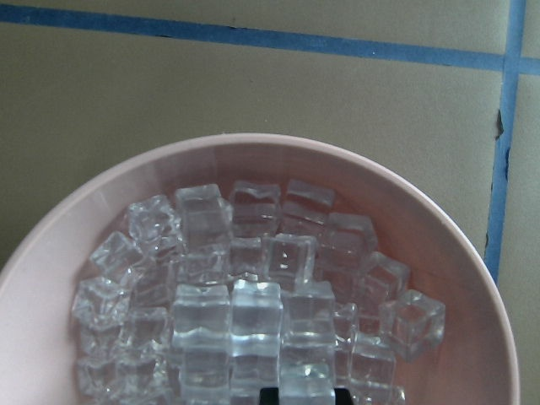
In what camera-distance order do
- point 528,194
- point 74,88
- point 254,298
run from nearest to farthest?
point 254,298, point 74,88, point 528,194

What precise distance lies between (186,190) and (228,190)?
0.02 metres

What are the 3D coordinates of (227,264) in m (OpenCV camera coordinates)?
(-0.021, 0.030, 0.184)

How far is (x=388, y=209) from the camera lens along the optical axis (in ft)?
0.54

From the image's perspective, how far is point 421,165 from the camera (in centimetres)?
24.2

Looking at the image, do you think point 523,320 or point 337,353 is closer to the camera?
point 337,353

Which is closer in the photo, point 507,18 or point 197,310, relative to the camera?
point 197,310

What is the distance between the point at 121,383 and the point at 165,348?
0.095 feet

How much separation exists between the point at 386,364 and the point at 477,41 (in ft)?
0.65

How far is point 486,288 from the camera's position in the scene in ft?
0.48

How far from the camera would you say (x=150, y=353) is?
18.6 centimetres

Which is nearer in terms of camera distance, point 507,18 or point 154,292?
point 154,292

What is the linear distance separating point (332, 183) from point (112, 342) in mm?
128

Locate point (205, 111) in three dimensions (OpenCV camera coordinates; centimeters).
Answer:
(-3.9, -5.3, 23.3)

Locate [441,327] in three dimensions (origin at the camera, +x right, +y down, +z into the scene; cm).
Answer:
(7.8, 5.8, 17.8)

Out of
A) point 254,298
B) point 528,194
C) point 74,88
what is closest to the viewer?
point 254,298

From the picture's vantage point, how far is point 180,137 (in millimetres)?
233

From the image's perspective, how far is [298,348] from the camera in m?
0.18

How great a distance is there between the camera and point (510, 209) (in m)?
0.25

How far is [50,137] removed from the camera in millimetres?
228

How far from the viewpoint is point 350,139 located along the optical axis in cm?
23.9

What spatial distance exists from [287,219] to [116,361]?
0.11 meters
